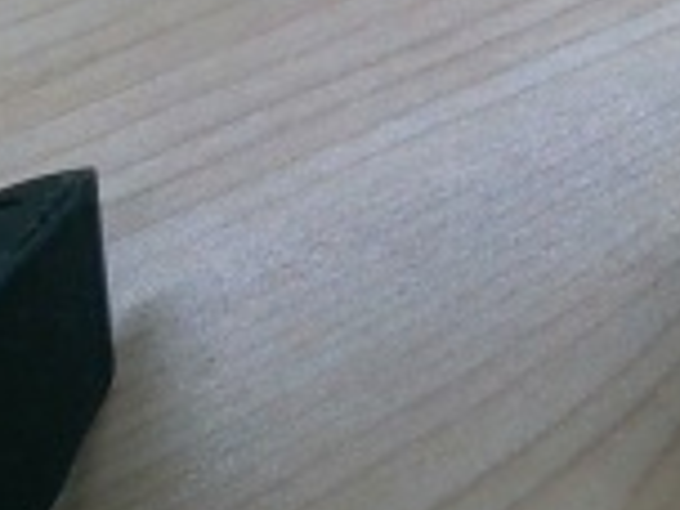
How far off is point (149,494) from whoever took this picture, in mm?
99 millimeters

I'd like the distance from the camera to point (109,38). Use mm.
123 millimeters

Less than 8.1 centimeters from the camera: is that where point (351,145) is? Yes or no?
no

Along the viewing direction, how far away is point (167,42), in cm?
12.3 centimeters

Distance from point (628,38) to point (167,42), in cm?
5.9 centimeters

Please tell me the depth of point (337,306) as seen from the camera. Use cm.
10.8 centimeters

